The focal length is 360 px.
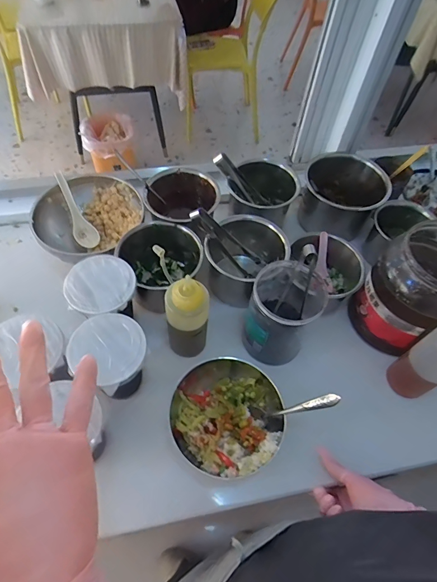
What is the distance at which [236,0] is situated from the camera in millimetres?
1850

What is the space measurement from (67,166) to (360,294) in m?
1.87

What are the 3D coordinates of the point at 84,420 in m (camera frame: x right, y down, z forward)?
(-0.085, 0.082, 0.227)

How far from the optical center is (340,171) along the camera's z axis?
0.74 metres

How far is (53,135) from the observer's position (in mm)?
2034

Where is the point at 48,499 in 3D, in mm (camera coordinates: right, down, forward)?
(-95, 117, 201)

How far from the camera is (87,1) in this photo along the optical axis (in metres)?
1.79

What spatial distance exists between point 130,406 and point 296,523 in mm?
264

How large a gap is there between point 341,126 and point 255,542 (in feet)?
2.17

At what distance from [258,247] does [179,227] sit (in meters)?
0.15

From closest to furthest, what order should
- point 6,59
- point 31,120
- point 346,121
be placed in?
point 346,121, point 6,59, point 31,120

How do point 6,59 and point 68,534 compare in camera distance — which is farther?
point 6,59

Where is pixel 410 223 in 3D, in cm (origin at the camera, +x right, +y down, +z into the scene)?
(37.5, -13.1, 72.3)

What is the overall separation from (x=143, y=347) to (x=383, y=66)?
574 mm

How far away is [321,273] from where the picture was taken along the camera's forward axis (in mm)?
660

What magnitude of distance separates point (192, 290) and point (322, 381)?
29.0 centimetres

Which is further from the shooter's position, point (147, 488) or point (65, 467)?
point (147, 488)

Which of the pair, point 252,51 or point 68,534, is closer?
point 68,534

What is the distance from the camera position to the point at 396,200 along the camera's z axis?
2.266 ft

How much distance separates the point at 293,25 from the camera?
6.859ft

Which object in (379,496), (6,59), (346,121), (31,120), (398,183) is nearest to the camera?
(379,496)

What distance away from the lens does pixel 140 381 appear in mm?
546

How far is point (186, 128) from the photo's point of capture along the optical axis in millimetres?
1938
